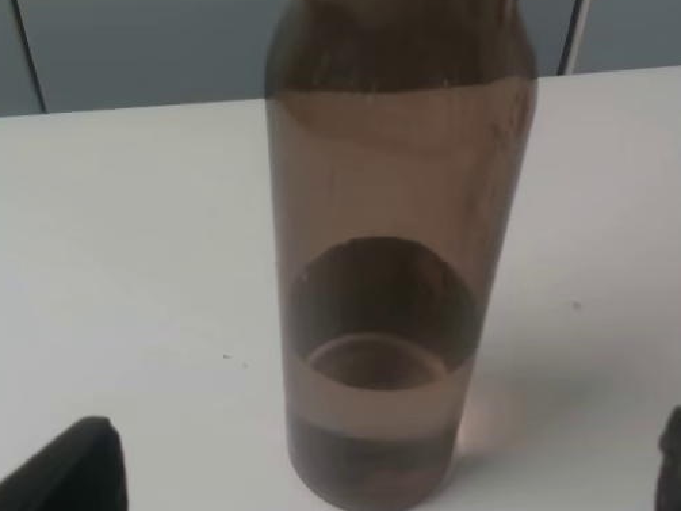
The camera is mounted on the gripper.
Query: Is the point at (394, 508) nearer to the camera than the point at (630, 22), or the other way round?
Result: The point at (394, 508)
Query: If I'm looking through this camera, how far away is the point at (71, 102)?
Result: 591 mm
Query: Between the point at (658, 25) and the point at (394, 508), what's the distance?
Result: 461 mm
